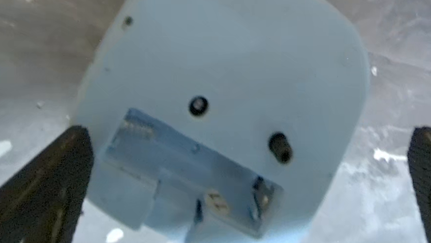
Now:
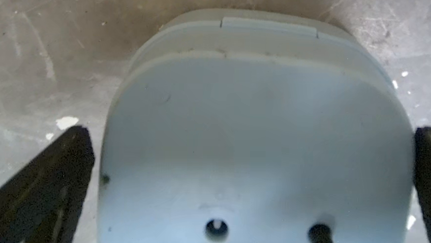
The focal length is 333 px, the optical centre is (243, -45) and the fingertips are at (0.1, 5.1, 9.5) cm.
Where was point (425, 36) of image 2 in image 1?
[374, 37]
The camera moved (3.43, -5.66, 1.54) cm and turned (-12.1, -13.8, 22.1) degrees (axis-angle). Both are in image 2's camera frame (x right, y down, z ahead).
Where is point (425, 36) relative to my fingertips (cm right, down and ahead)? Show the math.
Match in image 1: (374, 37)
Lens distortion: small
Without the rotation = (374, 37) rotated by (12.1, 13.8, -22.1) degrees = (485, -106)
Disparity in y = -106 − 36 = -142 px
Pixels from centre = -106 − (-45) = -61 px
Depth = (focal length × move down − pixels from centre × move ahead) ÷ disparity = (333 × (-5.66) − (-61) × 1.54) ÷ (-142) = (-1884.78 − (-93.94)) ÷ (-142) = -1790.84 ÷ (-142) = 12.6 cm
Right of the camera ≈ 6.9 cm
Down from the camera ≈ 2.9 cm
From the fingertips = (right, down, depth) − fingertips = (6.9, 2.9, 12.6) − (0.1, 5.1, 9.5) = (6.8, -2.2, 3.1) cm
Would closing now pinch that exact spot? no
